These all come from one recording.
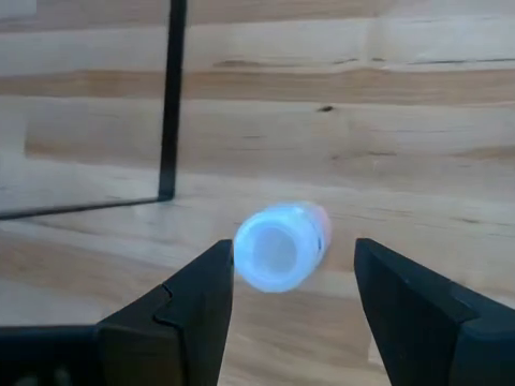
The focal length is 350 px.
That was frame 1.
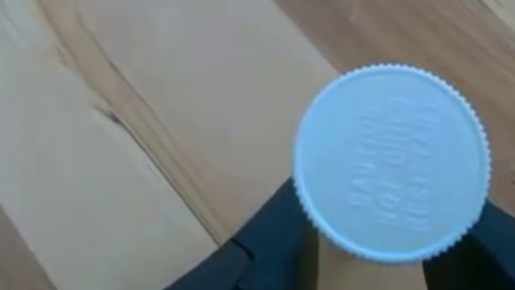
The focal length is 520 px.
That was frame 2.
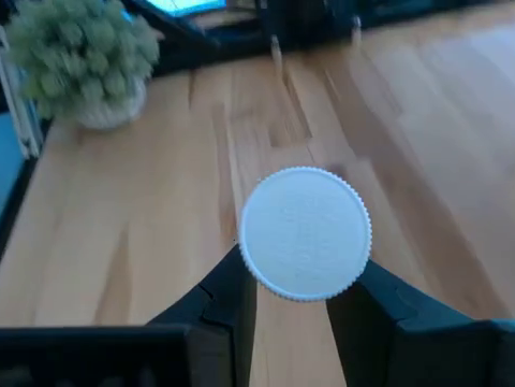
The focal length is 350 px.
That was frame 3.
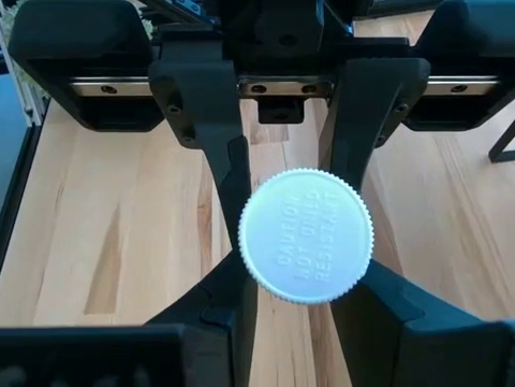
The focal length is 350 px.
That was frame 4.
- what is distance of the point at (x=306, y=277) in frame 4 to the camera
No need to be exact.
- 67 mm.
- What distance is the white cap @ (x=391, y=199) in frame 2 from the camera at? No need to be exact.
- 64 mm.
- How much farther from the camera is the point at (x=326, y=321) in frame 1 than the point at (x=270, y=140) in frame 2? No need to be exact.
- 53 mm.
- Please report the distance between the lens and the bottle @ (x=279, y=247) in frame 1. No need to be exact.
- 132 mm.
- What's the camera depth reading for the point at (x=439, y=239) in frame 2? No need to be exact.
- 63 mm.
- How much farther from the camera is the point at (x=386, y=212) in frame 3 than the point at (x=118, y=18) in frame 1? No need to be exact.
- 69 mm.
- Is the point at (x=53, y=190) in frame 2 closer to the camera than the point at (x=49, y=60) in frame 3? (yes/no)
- Yes.
